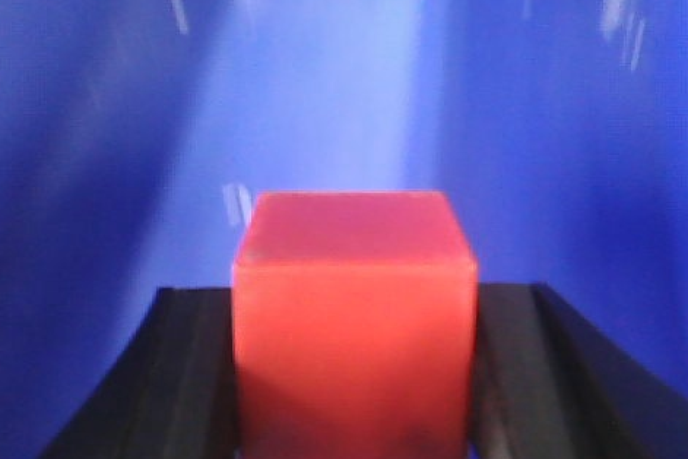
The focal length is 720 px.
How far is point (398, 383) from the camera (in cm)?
10.3
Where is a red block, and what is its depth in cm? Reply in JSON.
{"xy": [355, 284], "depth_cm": 9.9}
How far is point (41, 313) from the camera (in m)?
0.328
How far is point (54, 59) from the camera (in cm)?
37.7
